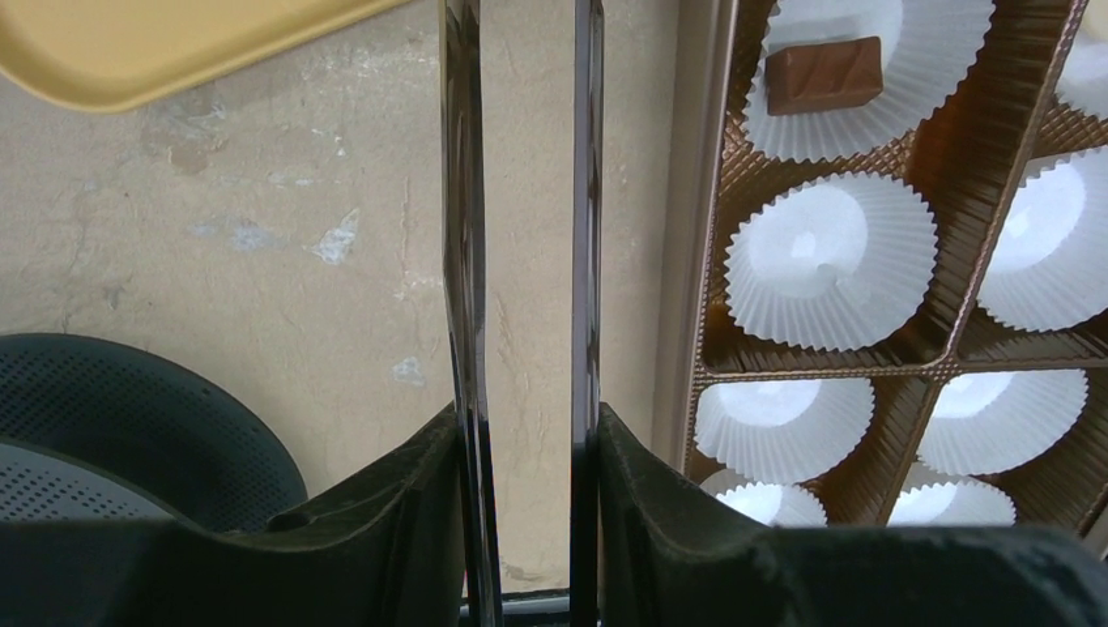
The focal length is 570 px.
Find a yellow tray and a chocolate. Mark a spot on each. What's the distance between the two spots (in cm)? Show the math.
Yellow tray: pixel (98, 55), depth ≈ 18.6 cm
Chocolate: pixel (821, 75), depth ≈ 18.6 cm
Offset across the image ≈ 24.1 cm
Depth offset = 18.6 - 18.6 = 0.0 cm
Total distance = √(offset across the image² + depth offset²) = √(24.1² + 0.0²) = 24.1 cm
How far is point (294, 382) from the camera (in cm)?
27.5
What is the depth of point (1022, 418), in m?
0.27
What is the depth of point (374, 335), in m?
0.26
